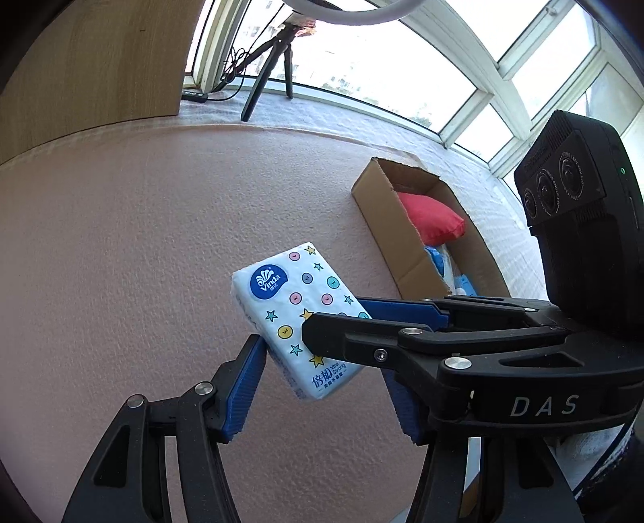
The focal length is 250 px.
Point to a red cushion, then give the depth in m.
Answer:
(431, 217), 0.264 m

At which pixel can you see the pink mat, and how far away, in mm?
[121, 262], 158 mm

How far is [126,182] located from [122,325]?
16.0 centimetres

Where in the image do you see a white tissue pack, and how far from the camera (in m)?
[290, 306], 0.110 m

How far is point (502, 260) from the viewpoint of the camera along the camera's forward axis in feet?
1.653

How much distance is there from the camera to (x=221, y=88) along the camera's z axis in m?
0.344

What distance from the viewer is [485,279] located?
12.53 inches

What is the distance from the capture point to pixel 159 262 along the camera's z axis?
0.175 m

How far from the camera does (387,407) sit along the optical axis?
196 millimetres

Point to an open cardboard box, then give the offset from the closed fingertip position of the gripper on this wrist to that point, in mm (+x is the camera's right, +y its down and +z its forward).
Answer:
(387,225), offset (74, -91, 147)

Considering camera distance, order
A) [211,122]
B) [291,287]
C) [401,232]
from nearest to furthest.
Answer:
1. [291,287]
2. [401,232]
3. [211,122]

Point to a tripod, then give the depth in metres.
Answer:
[262,81], 0.300 metres

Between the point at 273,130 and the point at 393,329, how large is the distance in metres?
0.373

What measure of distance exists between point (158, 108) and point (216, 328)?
0.345 metres

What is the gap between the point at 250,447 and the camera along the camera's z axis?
13.8cm

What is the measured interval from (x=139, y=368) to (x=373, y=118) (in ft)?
2.450

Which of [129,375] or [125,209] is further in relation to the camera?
[125,209]

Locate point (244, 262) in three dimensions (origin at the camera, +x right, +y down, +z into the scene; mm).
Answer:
(-69, -10, 211)

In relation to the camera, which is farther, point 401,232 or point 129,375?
point 401,232

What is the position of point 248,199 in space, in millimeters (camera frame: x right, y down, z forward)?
(-80, -80, 249)

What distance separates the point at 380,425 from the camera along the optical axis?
0.605 feet

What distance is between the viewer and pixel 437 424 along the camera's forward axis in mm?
50
